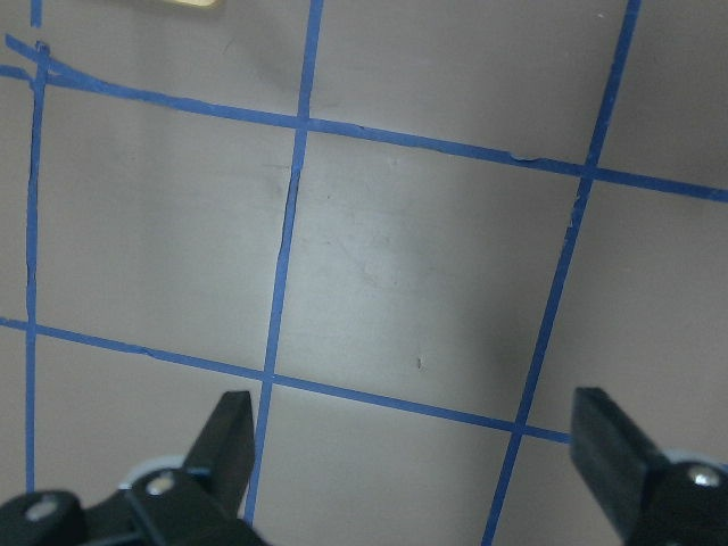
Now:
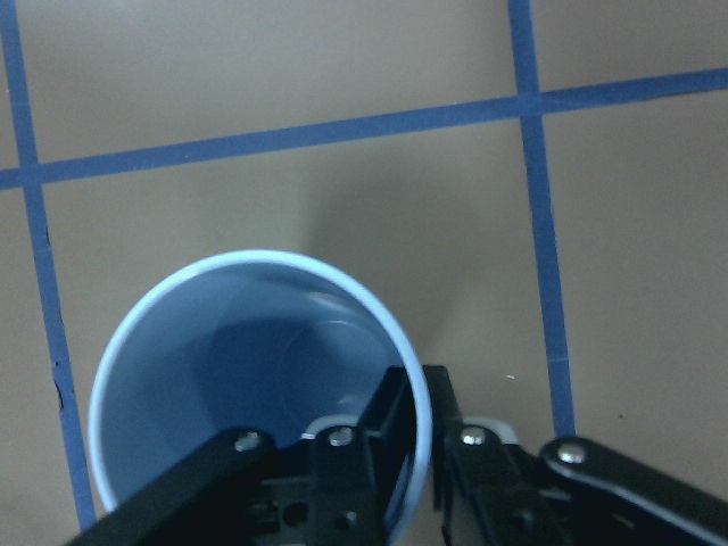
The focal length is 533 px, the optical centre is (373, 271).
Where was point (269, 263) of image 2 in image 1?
out of view
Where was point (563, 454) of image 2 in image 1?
on the gripper
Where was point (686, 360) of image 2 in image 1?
[704, 33]
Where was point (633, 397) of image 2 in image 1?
[666, 48]
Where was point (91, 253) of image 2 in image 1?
out of view
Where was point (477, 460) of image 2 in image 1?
on the gripper
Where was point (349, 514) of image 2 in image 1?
on the gripper
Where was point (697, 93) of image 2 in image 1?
out of view
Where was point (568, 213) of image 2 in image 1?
out of view
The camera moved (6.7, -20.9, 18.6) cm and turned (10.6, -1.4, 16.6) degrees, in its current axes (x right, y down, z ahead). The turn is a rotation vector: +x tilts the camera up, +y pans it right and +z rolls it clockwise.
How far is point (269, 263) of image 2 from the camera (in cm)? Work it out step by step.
Match in image 1: out of view, so can't triangulate
Depth by eye ≈ 15.4 cm
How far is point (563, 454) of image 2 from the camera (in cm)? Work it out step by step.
Match in image 1: it moves with the camera, so can't triangulate
Depth by eye ≈ 10.6 cm
